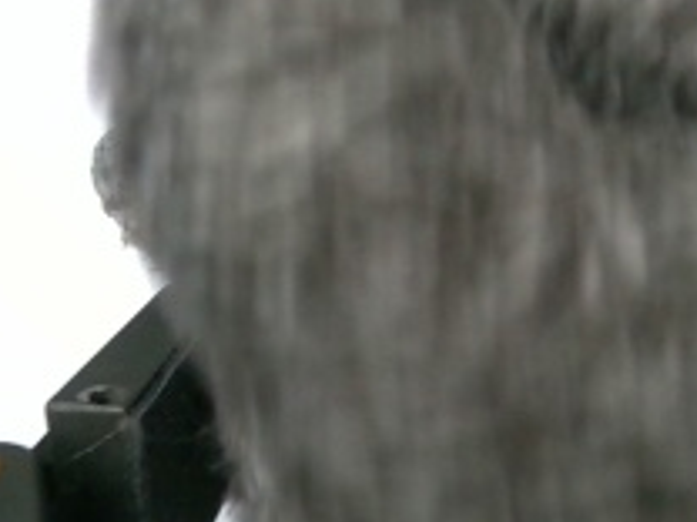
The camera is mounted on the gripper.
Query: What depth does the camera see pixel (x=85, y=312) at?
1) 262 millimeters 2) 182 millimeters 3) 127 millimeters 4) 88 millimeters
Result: 3)
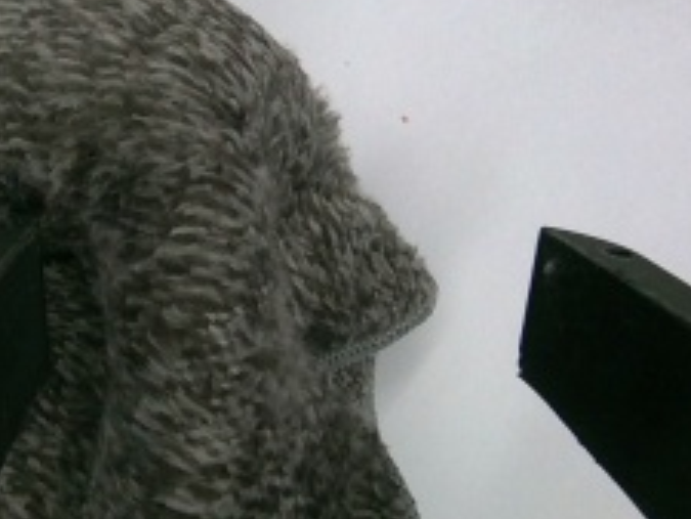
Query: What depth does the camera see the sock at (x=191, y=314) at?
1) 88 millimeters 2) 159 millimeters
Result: 1)
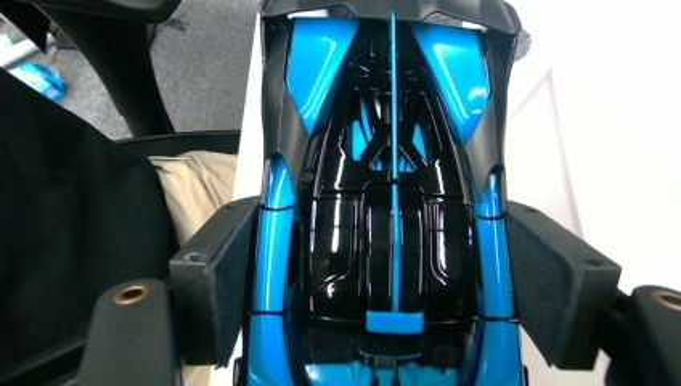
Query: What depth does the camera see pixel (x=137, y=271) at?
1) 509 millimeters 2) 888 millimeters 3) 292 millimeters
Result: 3)
